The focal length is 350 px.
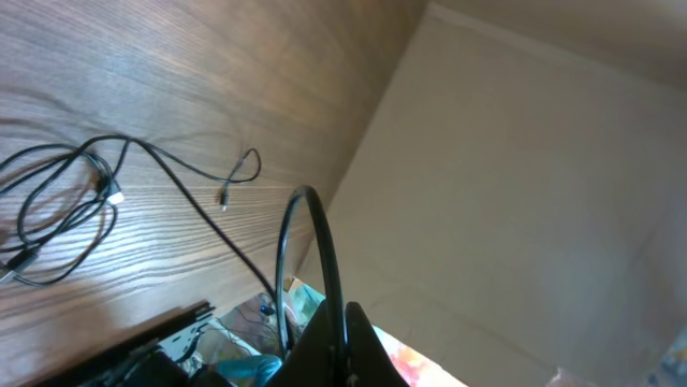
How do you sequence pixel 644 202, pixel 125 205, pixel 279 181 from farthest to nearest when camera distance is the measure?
pixel 644 202
pixel 279 181
pixel 125 205

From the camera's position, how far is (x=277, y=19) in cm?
40.4

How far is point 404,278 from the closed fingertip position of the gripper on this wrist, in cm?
80.8

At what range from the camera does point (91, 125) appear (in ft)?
0.903

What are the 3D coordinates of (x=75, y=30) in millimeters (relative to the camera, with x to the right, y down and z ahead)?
(-183, -112, 235)

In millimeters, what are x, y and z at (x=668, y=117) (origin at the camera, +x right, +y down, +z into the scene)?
(651, -154, 692)

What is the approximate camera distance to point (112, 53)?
263 mm

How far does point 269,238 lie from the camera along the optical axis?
687mm

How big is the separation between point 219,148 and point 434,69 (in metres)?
0.578

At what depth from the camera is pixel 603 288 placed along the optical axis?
0.750m

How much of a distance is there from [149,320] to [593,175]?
86.8 cm

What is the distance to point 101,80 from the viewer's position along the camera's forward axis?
0.871ft

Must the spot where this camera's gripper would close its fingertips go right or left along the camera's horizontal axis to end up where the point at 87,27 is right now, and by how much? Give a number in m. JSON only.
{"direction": "left", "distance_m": 0.178}

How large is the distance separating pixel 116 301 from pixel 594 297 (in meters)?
0.893

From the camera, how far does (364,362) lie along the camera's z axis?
6.1 centimetres

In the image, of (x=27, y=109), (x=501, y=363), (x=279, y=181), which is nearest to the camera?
(x=27, y=109)

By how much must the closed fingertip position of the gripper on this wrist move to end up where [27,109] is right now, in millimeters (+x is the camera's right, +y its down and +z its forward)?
(-213, -91, 138)

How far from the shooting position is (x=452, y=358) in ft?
2.797

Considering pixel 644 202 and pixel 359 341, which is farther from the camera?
pixel 644 202

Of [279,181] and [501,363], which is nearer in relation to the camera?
[279,181]

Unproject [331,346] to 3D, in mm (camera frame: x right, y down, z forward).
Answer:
(-3, 31, 71)

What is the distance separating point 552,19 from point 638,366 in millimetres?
748

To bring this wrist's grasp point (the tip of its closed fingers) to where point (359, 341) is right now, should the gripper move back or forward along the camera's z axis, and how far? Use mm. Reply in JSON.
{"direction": "back", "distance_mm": 27}

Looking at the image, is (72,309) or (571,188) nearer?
(72,309)

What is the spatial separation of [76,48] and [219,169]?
0.217m

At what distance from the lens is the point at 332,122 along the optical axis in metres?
0.676

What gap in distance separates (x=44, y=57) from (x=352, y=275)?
0.778 metres
